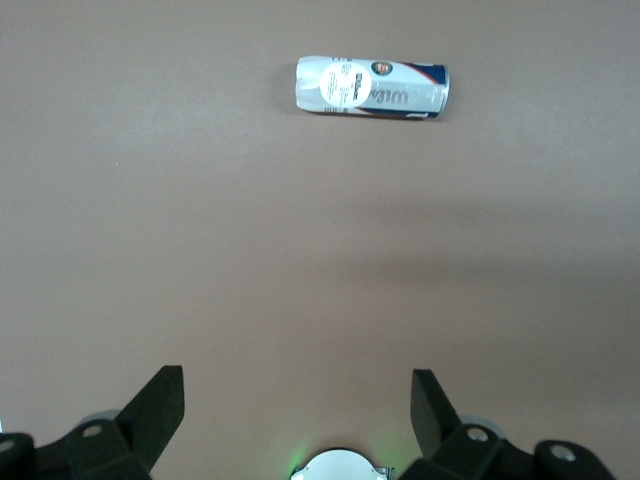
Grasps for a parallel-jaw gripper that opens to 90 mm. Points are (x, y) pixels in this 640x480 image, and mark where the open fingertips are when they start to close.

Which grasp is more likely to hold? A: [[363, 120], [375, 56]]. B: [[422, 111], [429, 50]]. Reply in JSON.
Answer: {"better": "A", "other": "finger_hits_object"}

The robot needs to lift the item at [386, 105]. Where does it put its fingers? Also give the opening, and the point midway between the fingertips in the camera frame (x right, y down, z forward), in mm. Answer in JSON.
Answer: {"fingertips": [[367, 120], [372, 55]], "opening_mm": 90, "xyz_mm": [68, -226, 561]}

